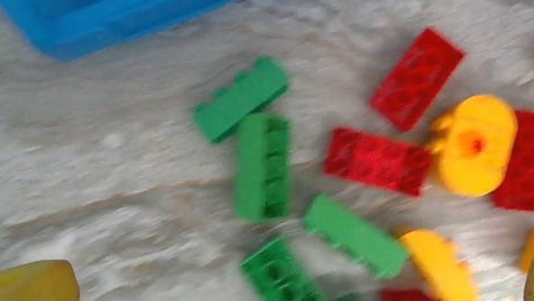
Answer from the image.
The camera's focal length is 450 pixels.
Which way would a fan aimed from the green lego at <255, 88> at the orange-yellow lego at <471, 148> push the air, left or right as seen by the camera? right
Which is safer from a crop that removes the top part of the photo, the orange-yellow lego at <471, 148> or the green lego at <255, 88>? the orange-yellow lego
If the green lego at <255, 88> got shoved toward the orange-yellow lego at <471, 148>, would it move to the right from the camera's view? yes
